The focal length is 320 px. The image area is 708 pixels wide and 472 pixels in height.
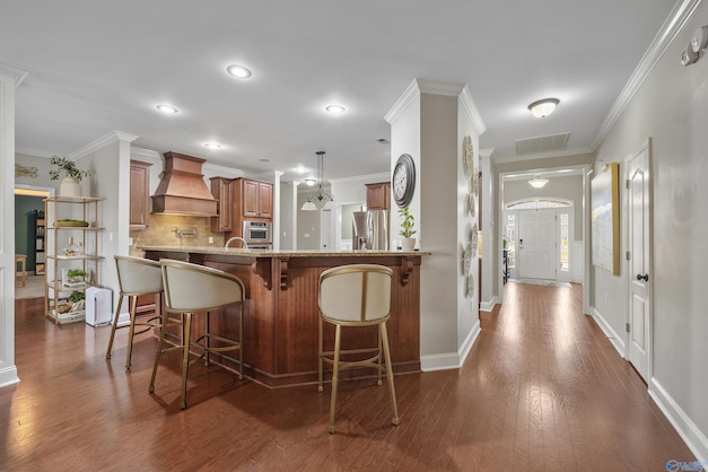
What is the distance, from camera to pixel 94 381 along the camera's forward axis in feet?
8.27

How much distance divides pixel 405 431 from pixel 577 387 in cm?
158

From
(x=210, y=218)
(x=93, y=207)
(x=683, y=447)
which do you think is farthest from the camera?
(x=210, y=218)

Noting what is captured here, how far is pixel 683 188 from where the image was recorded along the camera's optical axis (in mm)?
1959

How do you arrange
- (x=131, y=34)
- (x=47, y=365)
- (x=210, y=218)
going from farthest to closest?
(x=210, y=218), (x=47, y=365), (x=131, y=34)

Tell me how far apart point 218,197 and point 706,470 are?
6303 mm

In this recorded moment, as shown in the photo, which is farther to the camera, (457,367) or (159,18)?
(457,367)

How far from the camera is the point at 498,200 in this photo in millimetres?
5657

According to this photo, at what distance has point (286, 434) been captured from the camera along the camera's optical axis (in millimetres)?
1877

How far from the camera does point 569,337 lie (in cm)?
381

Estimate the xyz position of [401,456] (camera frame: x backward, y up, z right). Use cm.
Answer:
(-170, -117, 25)

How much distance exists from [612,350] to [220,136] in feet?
17.5

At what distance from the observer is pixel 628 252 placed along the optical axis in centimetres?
311

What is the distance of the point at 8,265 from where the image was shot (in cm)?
250

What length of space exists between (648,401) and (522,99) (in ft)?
9.03

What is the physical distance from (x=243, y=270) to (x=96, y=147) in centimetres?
380

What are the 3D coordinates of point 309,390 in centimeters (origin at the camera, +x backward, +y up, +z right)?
(-243, -118, -34)

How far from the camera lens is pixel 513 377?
2695mm

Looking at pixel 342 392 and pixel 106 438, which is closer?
pixel 106 438

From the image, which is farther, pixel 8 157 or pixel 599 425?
pixel 8 157

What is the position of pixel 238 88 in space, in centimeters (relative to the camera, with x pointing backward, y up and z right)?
(-296, 138, -108)

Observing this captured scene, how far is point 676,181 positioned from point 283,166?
5516 mm

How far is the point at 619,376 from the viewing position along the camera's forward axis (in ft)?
8.98
